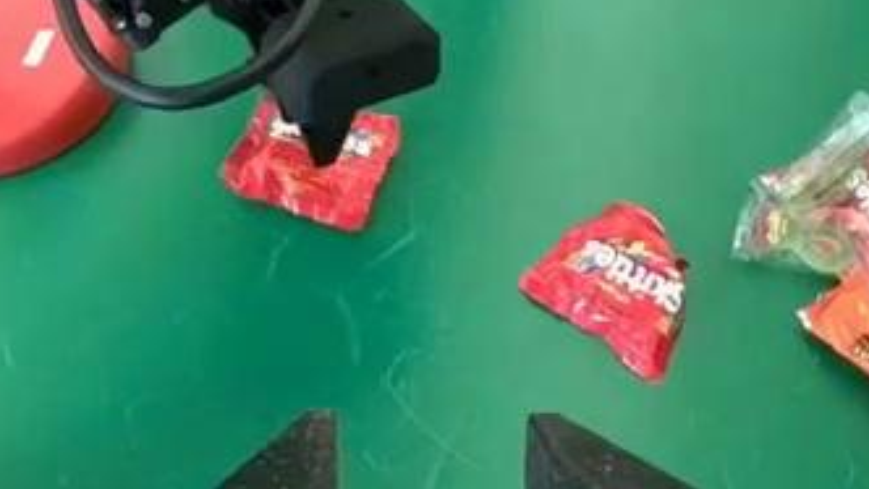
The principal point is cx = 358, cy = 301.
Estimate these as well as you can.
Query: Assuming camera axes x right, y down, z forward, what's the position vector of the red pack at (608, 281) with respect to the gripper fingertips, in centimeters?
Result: 10.8, -2.8, 29.0
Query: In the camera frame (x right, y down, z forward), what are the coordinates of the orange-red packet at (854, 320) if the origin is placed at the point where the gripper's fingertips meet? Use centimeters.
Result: 21.0, -1.0, 26.4
